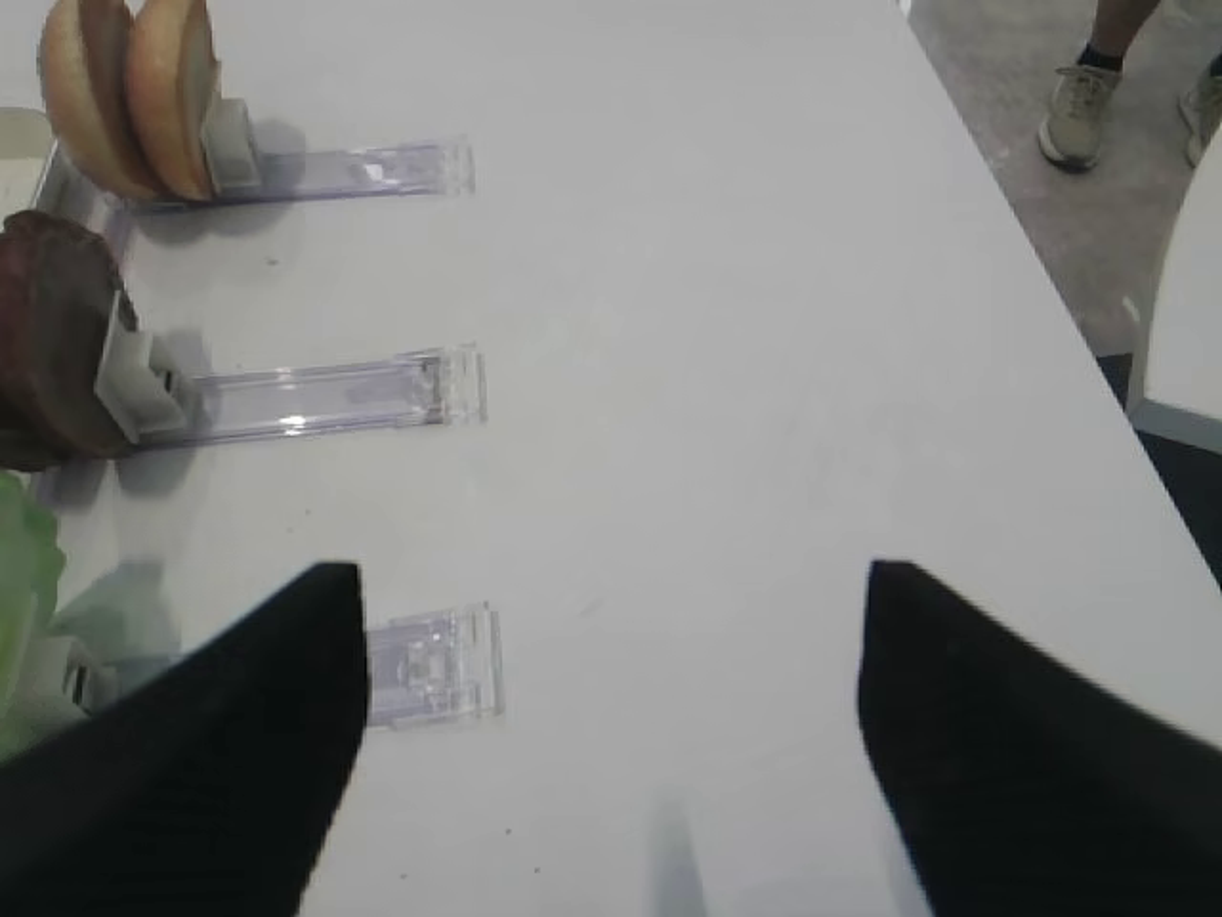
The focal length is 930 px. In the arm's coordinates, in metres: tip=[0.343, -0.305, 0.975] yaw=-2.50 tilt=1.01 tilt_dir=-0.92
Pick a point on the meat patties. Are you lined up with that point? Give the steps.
Meat patties: at (58, 363)
Where the gripper would land if lowered straight down: (613, 894)
Offset right in the picture ~ -0.173 m
Offset up in the picture ~ 0.136 m
Picture right, in the arm's axes = (cos(yaw), sin(yaw)) = (cos(-2.50), sin(-2.50)) = (-0.801, -0.598)
Picture up, in the arm's axes = (-sin(yaw), cos(yaw)) = (0.598, -0.801)
Move = offset right * picture right + offset up * picture up = -0.173 * (-0.801, -0.598) + 0.136 * (0.598, -0.801) = (0.220, -0.005) m
New position = tip + move = (0.343, -0.305) + (0.220, -0.005) = (0.563, -0.310) m
Length of the move = sqrt(0.220**2 + (-0.005)**2) = 0.220 m
Lined up (within 0.02 m)? 0.220 >= 0.02, so no
